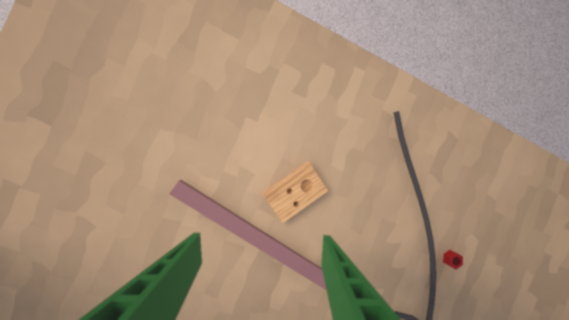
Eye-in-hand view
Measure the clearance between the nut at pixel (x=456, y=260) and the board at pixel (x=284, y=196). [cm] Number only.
18.1
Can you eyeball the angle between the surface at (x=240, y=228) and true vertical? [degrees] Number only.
90
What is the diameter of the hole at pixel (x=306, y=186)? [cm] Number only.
1.4
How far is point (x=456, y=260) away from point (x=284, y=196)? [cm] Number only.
24.2
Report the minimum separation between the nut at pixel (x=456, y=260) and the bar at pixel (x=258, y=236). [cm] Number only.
11.8
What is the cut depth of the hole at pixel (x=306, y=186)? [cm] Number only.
0.6
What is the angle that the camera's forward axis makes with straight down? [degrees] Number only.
9
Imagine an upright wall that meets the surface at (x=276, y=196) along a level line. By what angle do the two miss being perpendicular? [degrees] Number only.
0
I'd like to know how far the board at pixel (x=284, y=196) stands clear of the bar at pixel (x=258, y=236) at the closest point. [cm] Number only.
2.0
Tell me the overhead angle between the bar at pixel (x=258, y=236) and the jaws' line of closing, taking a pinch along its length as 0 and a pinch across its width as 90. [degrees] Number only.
34
